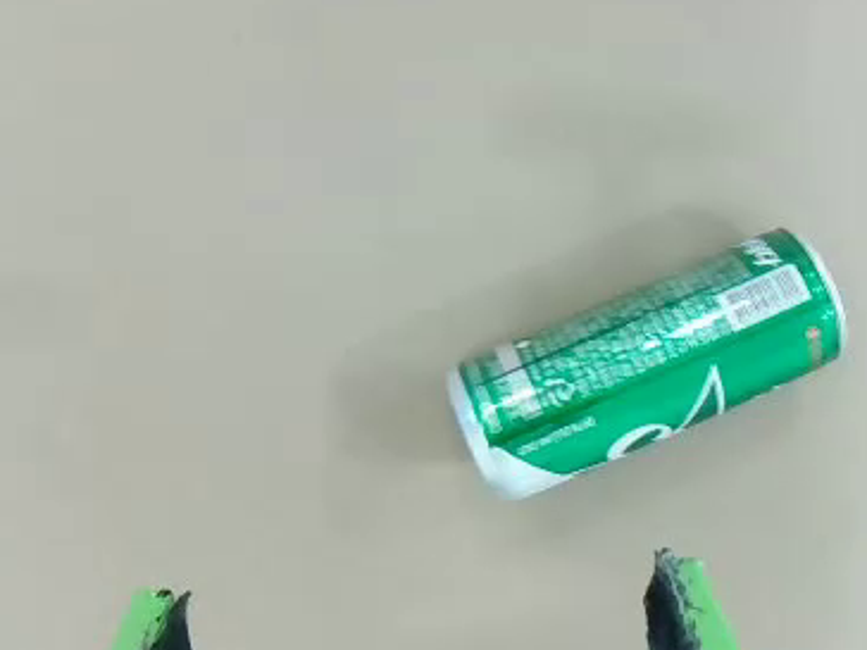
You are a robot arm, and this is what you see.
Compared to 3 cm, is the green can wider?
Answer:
Yes
